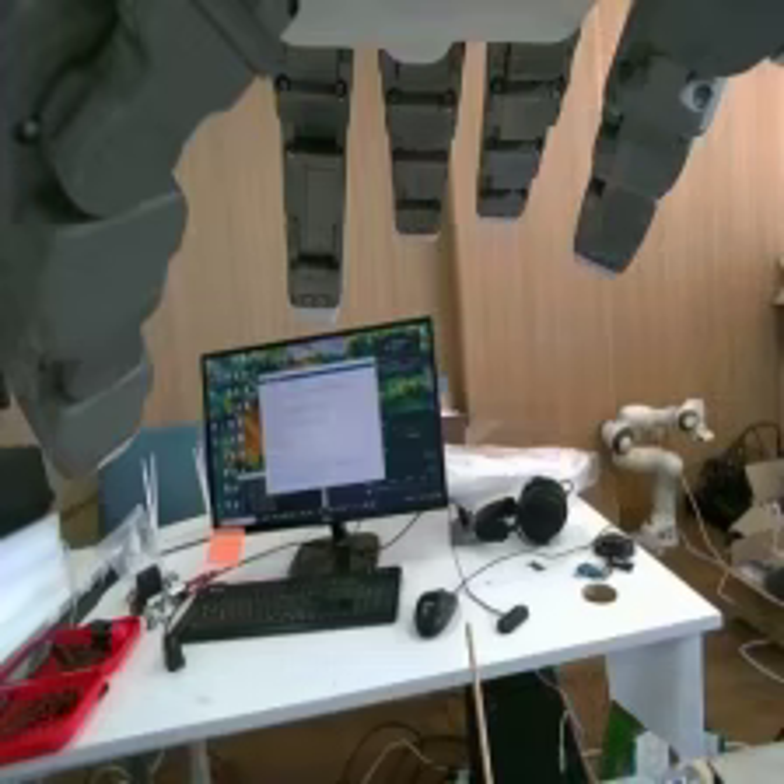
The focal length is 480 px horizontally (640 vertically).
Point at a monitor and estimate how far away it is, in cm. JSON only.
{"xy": [337, 428], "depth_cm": 107.0}
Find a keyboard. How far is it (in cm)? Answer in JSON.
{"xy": [222, 610], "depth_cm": 94.1}
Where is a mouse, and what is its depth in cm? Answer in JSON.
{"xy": [435, 610], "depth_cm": 81.9}
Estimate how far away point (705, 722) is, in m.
1.581
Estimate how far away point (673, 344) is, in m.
2.804
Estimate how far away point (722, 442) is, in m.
2.881
